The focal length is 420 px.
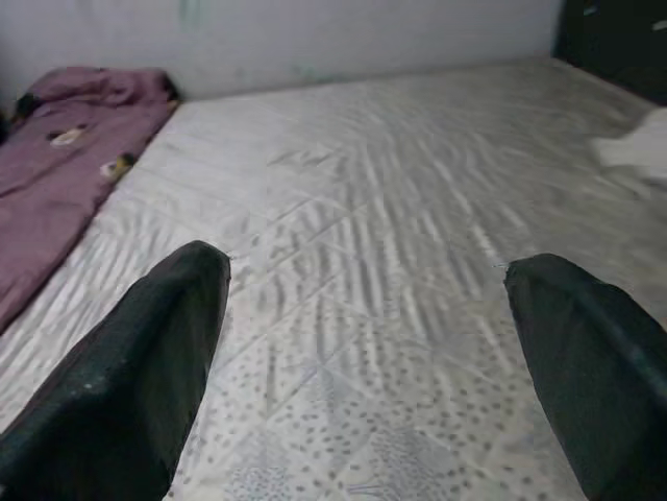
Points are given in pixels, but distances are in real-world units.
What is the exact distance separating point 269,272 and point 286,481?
0.32 metres

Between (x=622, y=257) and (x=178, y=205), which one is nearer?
(x=622, y=257)

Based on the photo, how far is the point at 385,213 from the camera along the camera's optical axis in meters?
0.77

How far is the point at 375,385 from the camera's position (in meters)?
0.49

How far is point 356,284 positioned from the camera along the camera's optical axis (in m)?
0.63

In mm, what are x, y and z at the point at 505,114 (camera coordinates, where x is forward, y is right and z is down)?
(1075, 437, -336)

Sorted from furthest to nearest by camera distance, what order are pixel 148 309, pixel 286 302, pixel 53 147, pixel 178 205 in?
pixel 53 147 > pixel 178 205 > pixel 286 302 > pixel 148 309

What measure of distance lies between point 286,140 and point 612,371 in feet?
3.48

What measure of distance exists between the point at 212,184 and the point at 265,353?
50.4cm

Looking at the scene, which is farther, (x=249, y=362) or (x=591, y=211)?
(x=591, y=211)

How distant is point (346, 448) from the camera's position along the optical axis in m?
0.44

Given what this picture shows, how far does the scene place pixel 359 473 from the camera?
1.367 ft

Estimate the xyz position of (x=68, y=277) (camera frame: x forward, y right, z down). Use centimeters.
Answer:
(72.6, -45.3, 5.1)

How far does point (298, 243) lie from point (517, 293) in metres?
0.63

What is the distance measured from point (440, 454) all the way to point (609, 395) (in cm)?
40.3

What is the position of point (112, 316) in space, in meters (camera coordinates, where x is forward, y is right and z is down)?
(0.068, -0.036, 0.011)

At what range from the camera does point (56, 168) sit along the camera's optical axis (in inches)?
40.11

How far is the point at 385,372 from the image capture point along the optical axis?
505 mm

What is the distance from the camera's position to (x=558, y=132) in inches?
38.14

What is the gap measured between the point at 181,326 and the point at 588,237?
0.74m

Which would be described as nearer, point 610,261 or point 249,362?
point 249,362

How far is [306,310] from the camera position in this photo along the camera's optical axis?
1.959ft

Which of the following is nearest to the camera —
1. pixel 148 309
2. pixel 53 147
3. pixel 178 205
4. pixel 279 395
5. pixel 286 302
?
pixel 148 309
